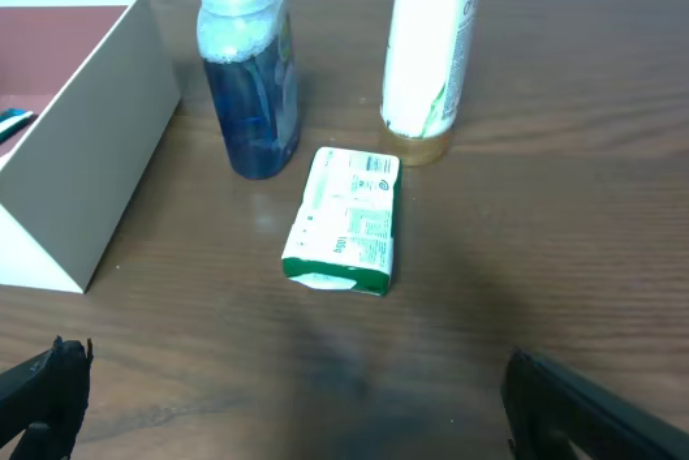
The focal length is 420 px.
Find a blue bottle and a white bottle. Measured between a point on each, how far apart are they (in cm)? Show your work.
Blue bottle: pixel (246, 51), depth ≈ 22.0 cm
White bottle: pixel (431, 30), depth ≈ 21.8 cm
Offset in the image plane ≈ 9.7 cm
Depth offset = 22.0 - 21.8 = 0.2 cm
Total distance = sqrt(offset in the image plane^2 + depth offset^2) = sqrt(9.7^2 + 0.2^2) = 9.7 cm
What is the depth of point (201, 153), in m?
0.313
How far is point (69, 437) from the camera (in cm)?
8.8
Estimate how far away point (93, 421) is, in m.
0.201
